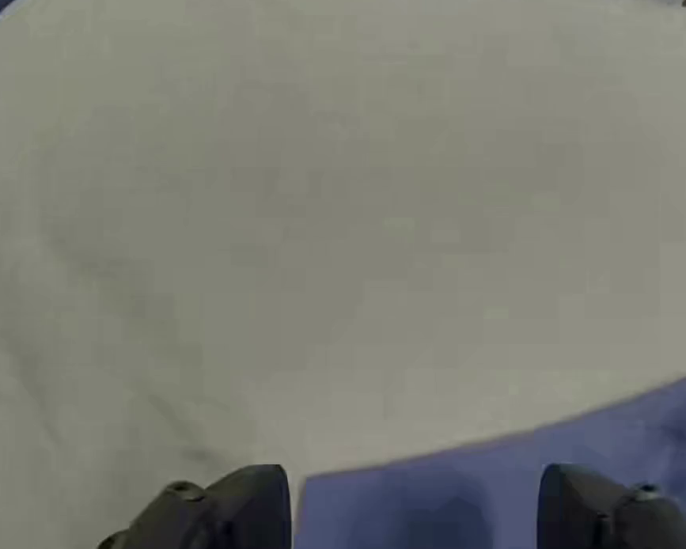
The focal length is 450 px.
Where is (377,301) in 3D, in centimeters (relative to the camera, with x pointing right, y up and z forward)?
(1.6, -1.2, 20.3)

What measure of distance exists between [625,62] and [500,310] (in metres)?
0.339

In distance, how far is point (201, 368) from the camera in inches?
7.44

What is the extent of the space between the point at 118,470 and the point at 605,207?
294 mm

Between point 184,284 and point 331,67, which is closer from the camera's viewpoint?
point 184,284

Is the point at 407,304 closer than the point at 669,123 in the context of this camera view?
Yes

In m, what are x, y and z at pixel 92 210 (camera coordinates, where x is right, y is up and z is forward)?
(-0.144, 0.035, 0.234)

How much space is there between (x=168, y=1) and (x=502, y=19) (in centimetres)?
34.6

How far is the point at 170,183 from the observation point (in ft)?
0.793

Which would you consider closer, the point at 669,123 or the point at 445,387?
the point at 445,387

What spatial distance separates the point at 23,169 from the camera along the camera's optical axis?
0.834 ft

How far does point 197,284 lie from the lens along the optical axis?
20.8 centimetres

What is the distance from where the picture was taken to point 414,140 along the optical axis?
264mm

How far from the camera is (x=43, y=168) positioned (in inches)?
9.99

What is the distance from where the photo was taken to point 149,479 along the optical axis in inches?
6.78

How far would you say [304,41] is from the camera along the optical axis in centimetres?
33.6

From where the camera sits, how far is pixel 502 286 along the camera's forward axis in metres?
0.208

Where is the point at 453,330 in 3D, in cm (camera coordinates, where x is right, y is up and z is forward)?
(4.9, -2.5, 19.6)

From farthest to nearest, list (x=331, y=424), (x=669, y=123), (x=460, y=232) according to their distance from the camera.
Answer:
(x=669, y=123) > (x=460, y=232) > (x=331, y=424)

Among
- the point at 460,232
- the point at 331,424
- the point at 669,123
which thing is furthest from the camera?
the point at 669,123

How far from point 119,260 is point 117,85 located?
171mm

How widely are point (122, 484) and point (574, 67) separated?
43.6 centimetres

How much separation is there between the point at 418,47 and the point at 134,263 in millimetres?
271
